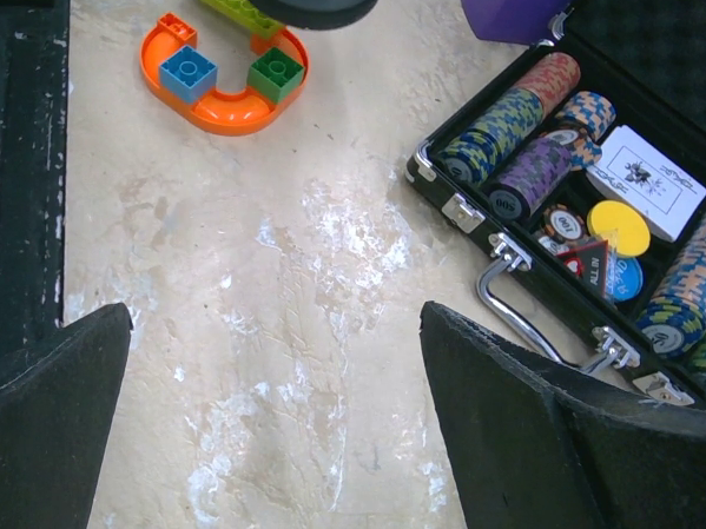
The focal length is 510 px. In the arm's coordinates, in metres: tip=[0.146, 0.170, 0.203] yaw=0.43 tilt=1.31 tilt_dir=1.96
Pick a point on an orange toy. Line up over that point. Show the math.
Orange toy: pixel (225, 113)
Spot straight below the gripper: (228, 441)
Offset right in the image ~ -0.015 m
Offset up in the image ~ 0.238 m
Image right, in the arm's axes = (cos(yaw), sin(yaw)) = (cos(0.43), sin(0.43)) = (0.909, 0.417)
Image up, in the arm's axes = (-sin(yaw), cos(yaw)) = (-0.417, 0.909)
Move = offset right * image right + offset up * image up = -0.015 * (0.909, 0.417) + 0.238 * (-0.417, 0.909) = (-0.113, 0.210) m
Goal = tip + move = (0.146, 0.170) + (-0.113, 0.210) = (0.033, 0.380) m
Length of the move = sqrt((-0.113)**2 + 0.210**2) = 0.238 m
Lined up before moving (within 0.02 m)? 0.238 >= 0.02, so no
